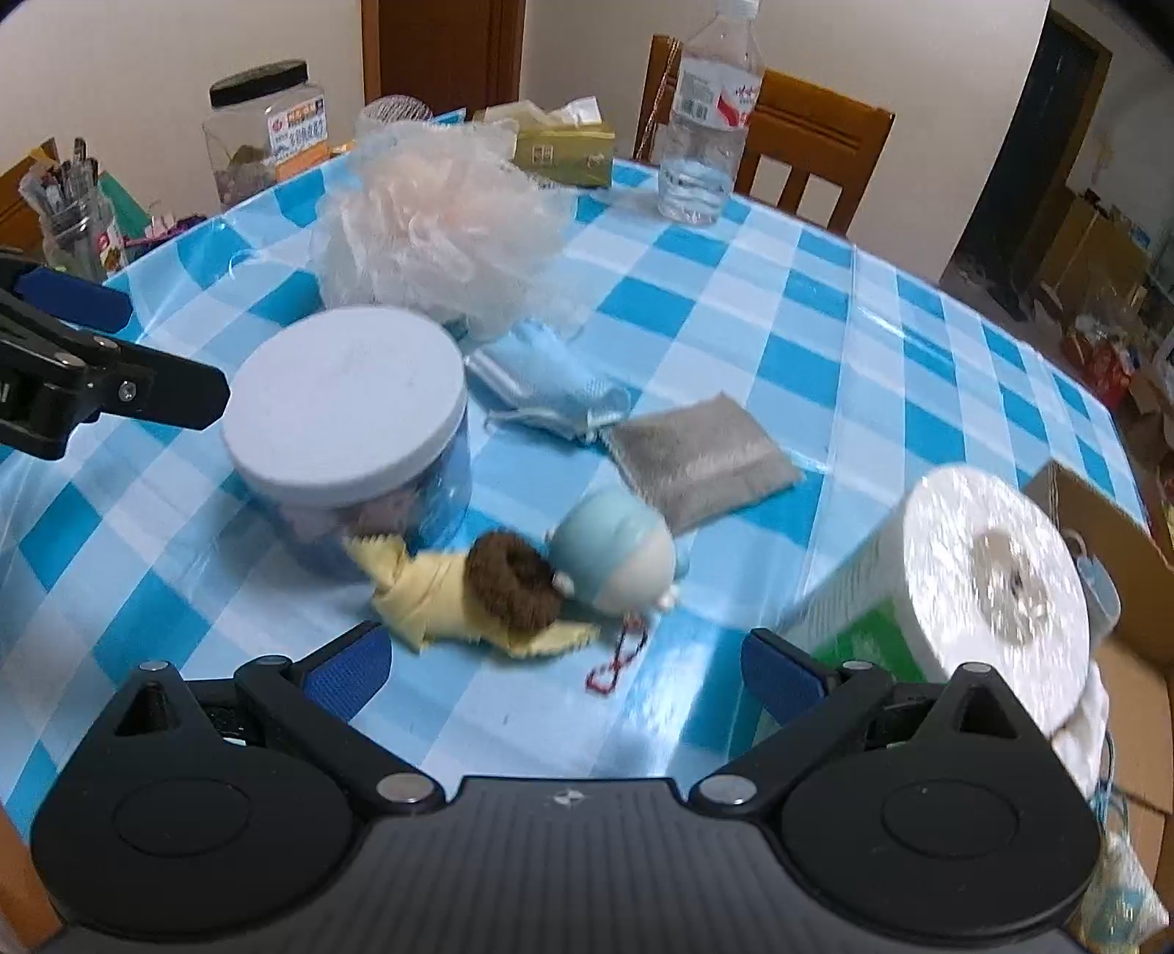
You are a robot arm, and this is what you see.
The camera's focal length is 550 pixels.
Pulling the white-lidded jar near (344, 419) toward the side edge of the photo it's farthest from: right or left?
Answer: Right
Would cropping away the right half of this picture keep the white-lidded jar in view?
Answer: Yes
